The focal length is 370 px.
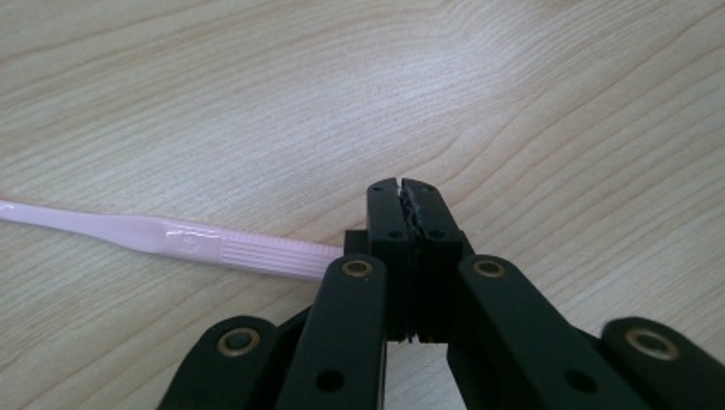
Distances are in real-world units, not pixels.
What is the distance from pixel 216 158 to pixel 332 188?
4.1 cm

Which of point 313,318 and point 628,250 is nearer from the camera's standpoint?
point 313,318

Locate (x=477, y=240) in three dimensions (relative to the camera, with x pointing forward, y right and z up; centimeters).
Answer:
(13.8, 4.3, -1.3)

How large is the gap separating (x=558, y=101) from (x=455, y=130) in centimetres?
4.5

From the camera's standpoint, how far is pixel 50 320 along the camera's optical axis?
11.7 cm

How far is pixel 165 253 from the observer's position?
4.82 inches

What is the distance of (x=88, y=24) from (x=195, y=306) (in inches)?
4.02

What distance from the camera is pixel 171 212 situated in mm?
124

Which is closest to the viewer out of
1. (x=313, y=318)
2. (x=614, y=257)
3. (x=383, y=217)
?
(x=313, y=318)

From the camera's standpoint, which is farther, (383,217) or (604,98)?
(604,98)

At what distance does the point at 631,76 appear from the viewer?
0.152 metres

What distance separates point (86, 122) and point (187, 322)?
74mm

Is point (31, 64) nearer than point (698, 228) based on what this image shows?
Yes

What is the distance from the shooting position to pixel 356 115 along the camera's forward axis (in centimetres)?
13.5

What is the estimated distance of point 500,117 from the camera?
0.143 metres

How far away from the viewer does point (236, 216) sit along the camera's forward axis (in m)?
0.127

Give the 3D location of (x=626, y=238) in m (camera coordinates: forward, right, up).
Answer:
(0.147, 0.105, -0.013)

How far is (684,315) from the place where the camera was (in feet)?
0.485

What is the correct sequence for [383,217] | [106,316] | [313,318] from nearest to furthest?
1. [313,318]
2. [383,217]
3. [106,316]

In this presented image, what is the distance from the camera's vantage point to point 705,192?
0.153 meters

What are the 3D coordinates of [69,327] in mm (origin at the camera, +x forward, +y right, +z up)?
(117, -93, -39)

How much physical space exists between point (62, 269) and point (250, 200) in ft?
0.206

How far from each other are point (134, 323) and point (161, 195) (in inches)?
1.68
